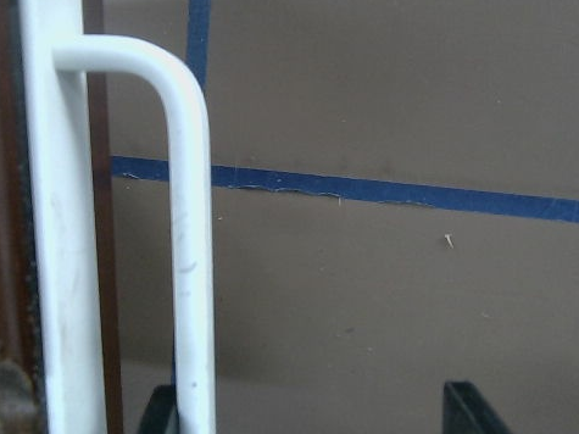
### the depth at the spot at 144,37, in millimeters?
roughly 261 millimeters

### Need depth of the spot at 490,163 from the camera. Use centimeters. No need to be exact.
roughly 25 centimeters

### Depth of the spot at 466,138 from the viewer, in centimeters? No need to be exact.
roughly 25 centimeters

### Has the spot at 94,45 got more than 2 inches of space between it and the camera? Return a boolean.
true

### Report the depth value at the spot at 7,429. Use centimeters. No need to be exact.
roughly 11 centimeters

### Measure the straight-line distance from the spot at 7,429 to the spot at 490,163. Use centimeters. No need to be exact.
roughly 21 centimeters

